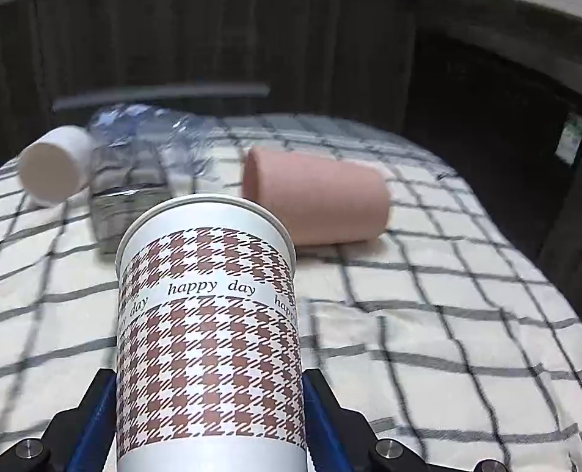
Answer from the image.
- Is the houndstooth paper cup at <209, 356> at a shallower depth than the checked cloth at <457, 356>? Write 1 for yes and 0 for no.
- 1
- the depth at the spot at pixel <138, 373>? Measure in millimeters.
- 86 mm.
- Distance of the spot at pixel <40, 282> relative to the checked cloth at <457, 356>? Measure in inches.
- 11.4 in.
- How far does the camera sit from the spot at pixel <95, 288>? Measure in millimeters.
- 225 mm.
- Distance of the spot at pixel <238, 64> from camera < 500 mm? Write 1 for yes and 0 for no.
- 0
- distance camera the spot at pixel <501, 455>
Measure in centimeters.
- 16.2 cm.
